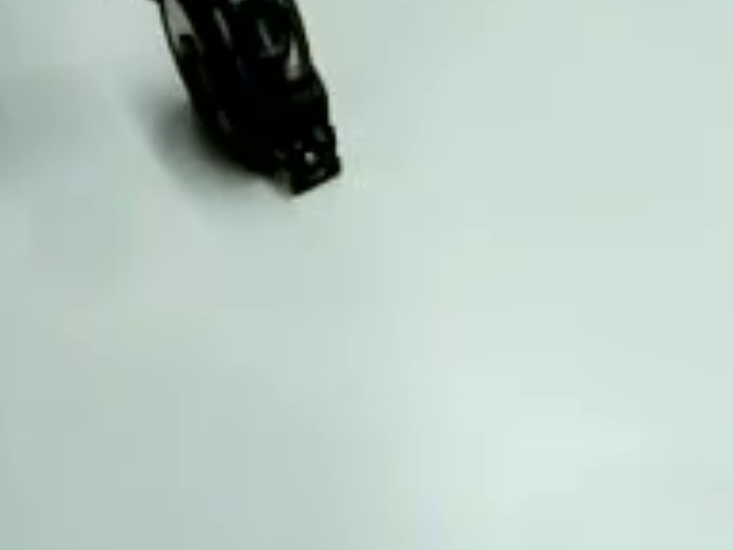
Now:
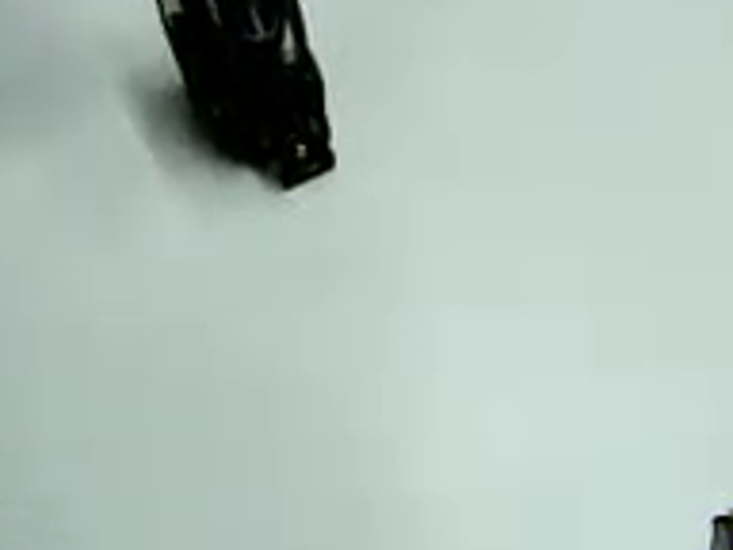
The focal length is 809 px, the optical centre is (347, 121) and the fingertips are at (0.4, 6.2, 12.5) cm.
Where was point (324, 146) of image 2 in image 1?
[331, 154]
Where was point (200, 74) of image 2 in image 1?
[209, 92]
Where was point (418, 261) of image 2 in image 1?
[424, 259]
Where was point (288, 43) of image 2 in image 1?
[293, 60]
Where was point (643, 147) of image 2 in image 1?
[627, 144]
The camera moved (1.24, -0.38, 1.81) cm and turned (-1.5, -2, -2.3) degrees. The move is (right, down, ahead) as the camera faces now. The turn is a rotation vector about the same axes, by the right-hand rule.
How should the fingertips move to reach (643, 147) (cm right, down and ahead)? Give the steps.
In image 1: (627, 144)
Lens distortion: too large to triangulate
Estimated depth ≈ 30.3 cm
Right of the camera ≈ 11.6 cm
Down from the camera ≈ 1.0 cm
From the fingertips = (right, down, depth) - fingertips = (11.6, 1.0, 30.3) - (0.4, 6.2, 12.5) = (11.2, -5.2, 17.8) cm
If I closed now, would that point be between the fingertips? no
